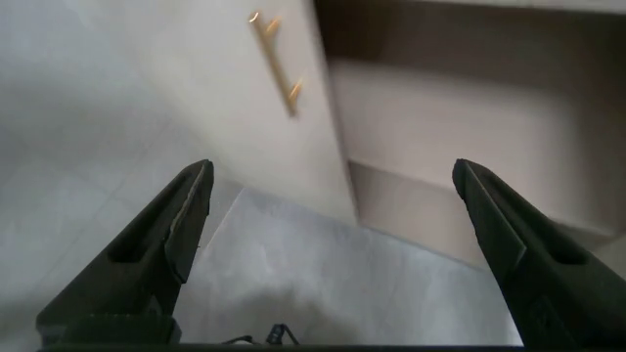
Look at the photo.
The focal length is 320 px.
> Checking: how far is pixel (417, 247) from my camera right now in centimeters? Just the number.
85.4
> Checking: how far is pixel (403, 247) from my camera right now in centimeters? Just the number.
86.3
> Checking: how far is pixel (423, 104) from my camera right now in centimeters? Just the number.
58.2
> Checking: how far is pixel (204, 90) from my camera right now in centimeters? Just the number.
54.0
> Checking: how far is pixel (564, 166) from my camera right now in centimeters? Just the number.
46.7
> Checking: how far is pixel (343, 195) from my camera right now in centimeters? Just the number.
66.9
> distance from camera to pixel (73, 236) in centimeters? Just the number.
62.1
